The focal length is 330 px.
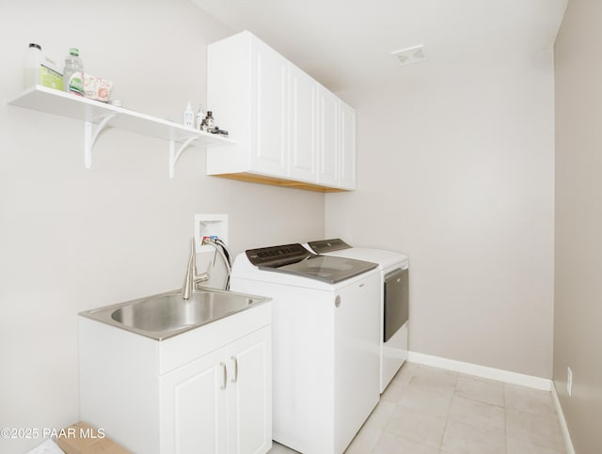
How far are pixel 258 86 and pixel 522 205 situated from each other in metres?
2.09

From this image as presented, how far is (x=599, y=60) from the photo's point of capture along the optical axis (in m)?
1.37

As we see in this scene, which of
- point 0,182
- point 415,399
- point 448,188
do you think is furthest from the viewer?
point 448,188

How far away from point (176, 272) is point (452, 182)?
2232 millimetres

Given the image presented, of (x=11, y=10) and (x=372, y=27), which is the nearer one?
(x=11, y=10)

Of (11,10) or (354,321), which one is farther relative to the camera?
(354,321)

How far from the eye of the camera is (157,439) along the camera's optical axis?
114 cm

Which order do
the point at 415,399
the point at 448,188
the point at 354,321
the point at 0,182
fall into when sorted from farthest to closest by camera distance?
the point at 448,188
the point at 415,399
the point at 354,321
the point at 0,182

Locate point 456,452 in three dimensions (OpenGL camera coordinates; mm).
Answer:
(847, -1228, -1810)

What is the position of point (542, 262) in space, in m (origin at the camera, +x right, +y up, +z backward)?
(1.77, -0.26, -2.44)

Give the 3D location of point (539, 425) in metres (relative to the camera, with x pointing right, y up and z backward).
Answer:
(1.47, -1.22, -2.05)

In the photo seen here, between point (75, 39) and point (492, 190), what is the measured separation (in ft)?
9.08

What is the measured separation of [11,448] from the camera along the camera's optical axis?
1.23 meters

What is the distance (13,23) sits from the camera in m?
1.23

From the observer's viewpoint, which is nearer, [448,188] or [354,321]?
[354,321]

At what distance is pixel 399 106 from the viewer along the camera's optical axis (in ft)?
9.70

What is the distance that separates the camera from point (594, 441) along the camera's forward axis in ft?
4.48

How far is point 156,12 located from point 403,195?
223 cm

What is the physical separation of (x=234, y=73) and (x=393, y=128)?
5.37 ft

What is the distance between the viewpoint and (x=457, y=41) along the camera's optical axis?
2330 millimetres

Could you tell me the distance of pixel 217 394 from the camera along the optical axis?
1381mm

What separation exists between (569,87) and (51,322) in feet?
9.40

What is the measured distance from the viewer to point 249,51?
5.97ft
